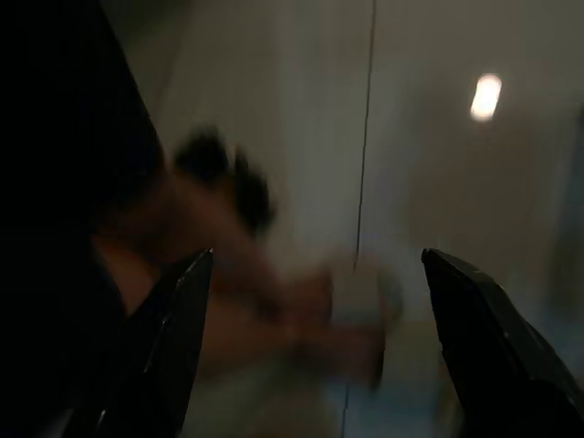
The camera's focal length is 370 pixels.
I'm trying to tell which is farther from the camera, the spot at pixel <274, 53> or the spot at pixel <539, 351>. The spot at pixel <274, 53>
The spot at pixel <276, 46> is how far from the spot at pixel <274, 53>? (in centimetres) 2.2cm
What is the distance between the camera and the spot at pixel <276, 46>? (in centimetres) 87.8cm
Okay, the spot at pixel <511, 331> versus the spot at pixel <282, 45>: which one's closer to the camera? The spot at pixel <511, 331>
